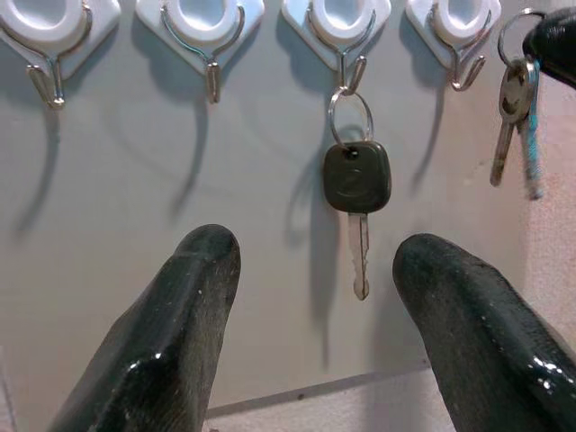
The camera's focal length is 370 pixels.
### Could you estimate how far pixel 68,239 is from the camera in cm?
16 cm

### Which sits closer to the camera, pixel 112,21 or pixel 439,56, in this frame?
Pixel 112,21

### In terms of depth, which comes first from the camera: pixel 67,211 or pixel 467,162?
Pixel 67,211

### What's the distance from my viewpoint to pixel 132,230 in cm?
16 cm

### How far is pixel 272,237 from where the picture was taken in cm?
18 cm

